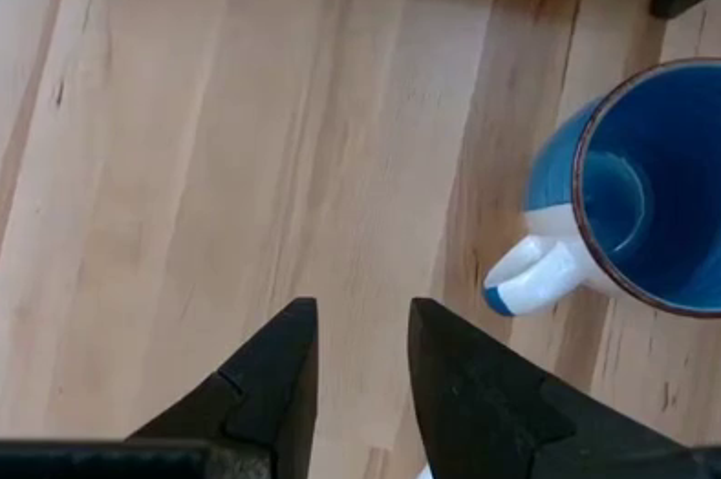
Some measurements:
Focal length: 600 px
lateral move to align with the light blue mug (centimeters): right 15
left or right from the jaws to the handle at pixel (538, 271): right
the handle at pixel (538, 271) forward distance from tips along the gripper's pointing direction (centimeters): 10
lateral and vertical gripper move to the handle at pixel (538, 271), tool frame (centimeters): right 7, then down 4
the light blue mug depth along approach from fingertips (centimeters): 15
